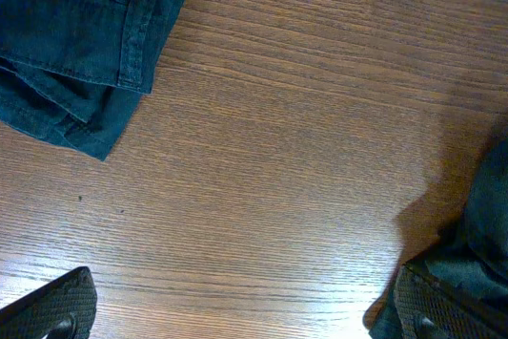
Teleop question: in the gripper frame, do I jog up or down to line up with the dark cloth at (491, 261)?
down

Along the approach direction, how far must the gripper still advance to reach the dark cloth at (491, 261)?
94 millimeters

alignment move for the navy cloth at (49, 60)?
left: 103 millimeters, up: 54 millimeters

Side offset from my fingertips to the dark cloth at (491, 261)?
right: 170 millimeters

